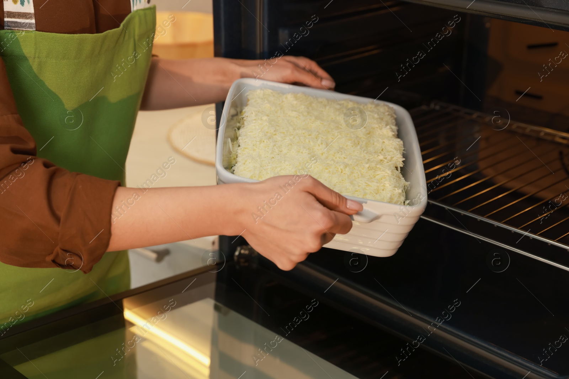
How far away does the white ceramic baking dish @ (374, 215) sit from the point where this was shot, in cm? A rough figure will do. 84 centimeters.
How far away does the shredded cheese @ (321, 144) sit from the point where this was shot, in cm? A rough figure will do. 97 centimeters.
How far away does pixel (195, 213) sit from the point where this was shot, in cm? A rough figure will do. 84 centimeters.
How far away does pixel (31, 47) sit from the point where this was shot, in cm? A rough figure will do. 94 centimeters.
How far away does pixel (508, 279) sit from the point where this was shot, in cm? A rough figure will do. 103 centimeters.
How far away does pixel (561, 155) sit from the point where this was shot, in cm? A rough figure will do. 123 centimeters.
